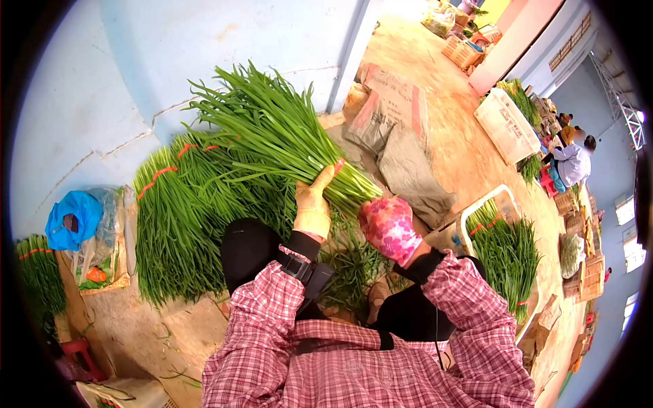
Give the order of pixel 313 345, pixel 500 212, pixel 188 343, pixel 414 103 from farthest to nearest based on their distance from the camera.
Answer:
1. pixel 414 103
2. pixel 500 212
3. pixel 188 343
4. pixel 313 345

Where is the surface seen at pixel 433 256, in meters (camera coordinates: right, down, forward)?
(0.168, 0.098, 0.308)

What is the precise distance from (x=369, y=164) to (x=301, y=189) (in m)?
0.626

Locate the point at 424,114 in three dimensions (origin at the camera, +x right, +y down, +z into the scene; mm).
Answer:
(634, -563, 1256)

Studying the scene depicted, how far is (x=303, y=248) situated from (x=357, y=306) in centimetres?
48.8

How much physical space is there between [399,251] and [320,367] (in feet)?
0.729

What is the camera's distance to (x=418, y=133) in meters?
1.159

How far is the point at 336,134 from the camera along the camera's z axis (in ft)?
3.282

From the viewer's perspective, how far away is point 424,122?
1.214m

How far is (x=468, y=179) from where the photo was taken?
113.9cm

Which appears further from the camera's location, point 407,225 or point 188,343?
point 188,343

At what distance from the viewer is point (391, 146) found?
36.17 inches

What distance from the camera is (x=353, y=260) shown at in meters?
0.764

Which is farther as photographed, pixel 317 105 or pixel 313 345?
pixel 317 105

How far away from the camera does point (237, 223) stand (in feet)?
1.329

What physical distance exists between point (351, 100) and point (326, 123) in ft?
0.649

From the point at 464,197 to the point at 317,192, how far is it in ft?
3.544

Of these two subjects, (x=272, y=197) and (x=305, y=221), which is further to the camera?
(x=272, y=197)

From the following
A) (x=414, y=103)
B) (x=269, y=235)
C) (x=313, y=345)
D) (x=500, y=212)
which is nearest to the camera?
(x=313, y=345)

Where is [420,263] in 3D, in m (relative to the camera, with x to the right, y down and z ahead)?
(0.146, 0.109, 0.311)

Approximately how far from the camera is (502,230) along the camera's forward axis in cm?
64.2

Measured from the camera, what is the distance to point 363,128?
97.0 cm

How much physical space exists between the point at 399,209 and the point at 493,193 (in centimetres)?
64.3
